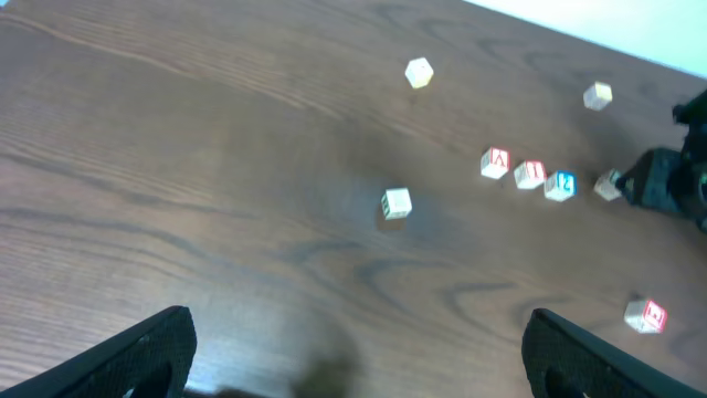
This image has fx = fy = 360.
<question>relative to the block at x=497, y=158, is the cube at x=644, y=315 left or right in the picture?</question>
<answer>right</answer>
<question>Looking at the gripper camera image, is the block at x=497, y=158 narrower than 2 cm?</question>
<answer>no</answer>
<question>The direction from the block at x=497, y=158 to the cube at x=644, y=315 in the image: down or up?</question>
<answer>down</answer>
